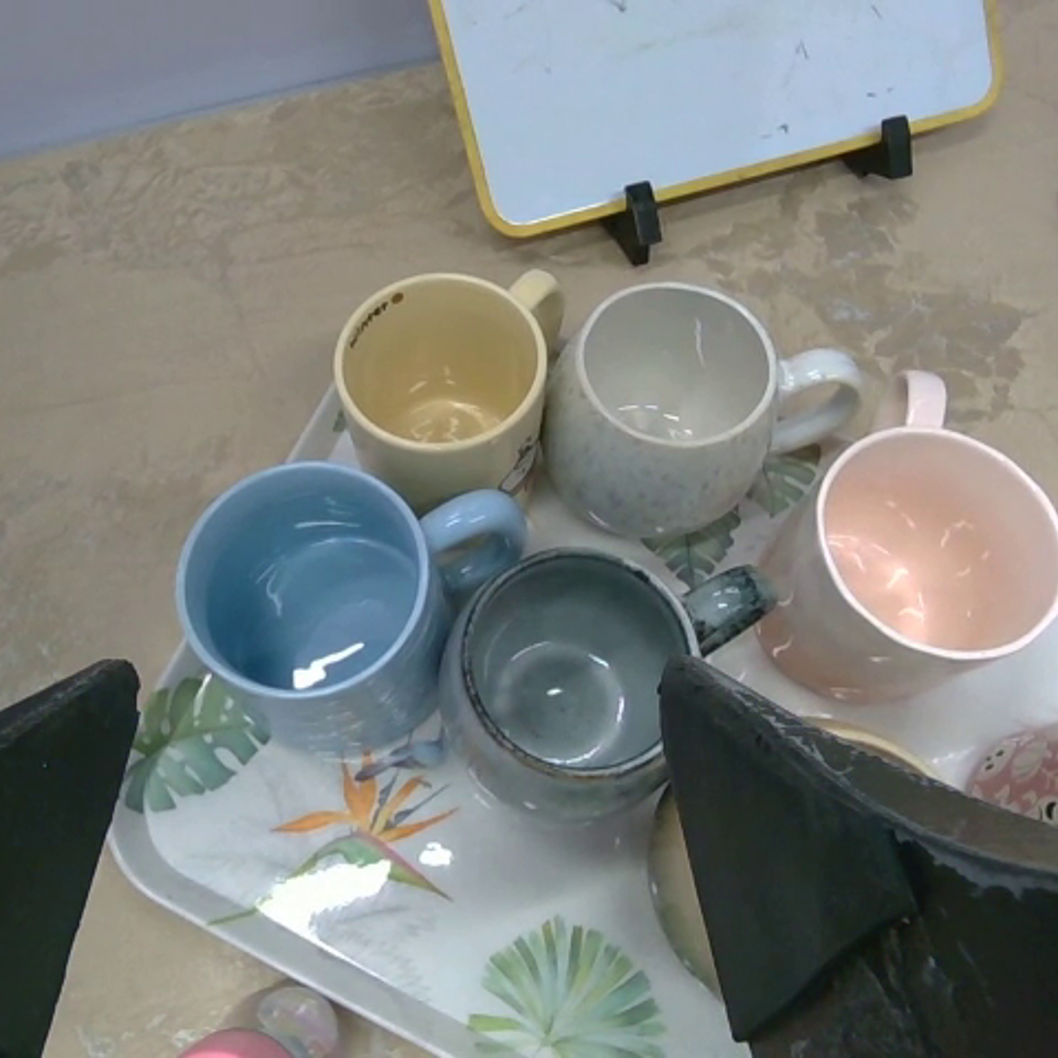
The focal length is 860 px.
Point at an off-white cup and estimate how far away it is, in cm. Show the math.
Pixel: (444, 353)
Edges: (448, 273), (452, 494)
Size in pixels = sqrt((452 - 448)^2 + (494 - 273)^2) = 221 px
Actual size: about 8.8 cm
Depth = focal length * actual size / size in pixels = 860 * 8.8 / 221 = 34.2 cm
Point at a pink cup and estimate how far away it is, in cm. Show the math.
Pixel: (920, 571)
Edges: (795, 679), (1013, 461)
Size in pixels = sqrt((1013 - 795)^2 + (679 - 461)^2) = 308 px
Actual size: about 11.5 cm
Depth = focal length * actual size / size in pixels = 860 * 11.5 / 308 = 32.1 cm
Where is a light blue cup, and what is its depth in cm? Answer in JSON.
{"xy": [316, 585], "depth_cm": 37.2}
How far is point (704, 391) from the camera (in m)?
0.365
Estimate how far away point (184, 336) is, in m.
0.453
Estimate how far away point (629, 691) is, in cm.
34.7
